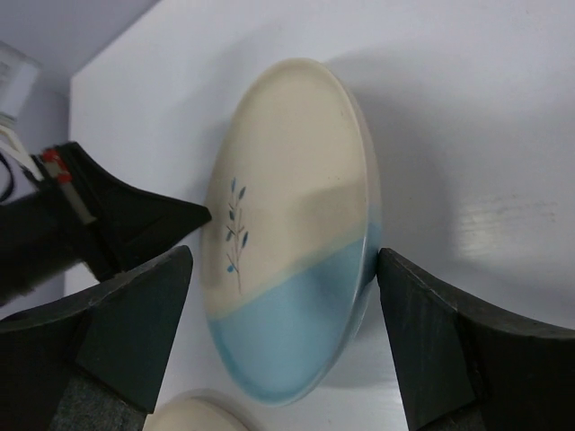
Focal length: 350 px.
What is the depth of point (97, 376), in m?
0.08
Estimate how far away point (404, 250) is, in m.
0.21
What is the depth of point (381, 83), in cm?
23.0
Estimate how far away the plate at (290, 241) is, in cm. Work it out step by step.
Physical span: about 20.0 cm
Opposite edges: (270, 404), (312, 60)
Span in the image = sqrt((312 - 270)^2 + (404 - 60)^2) = 347 px
Distance = focal length * physical span / span in the image = 350 * 20.0 / 347 = 20.2 cm
